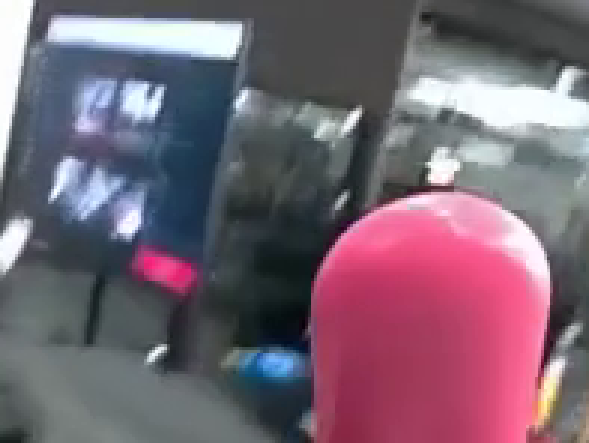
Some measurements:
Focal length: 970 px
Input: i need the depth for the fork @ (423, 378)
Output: 0.08 meters
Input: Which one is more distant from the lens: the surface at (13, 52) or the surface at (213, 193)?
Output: The surface at (13, 52)
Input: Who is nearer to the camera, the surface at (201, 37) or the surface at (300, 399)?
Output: The surface at (201, 37)
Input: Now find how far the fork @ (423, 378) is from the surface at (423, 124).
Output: 3.90 meters
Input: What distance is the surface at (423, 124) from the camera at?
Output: 3.93 meters
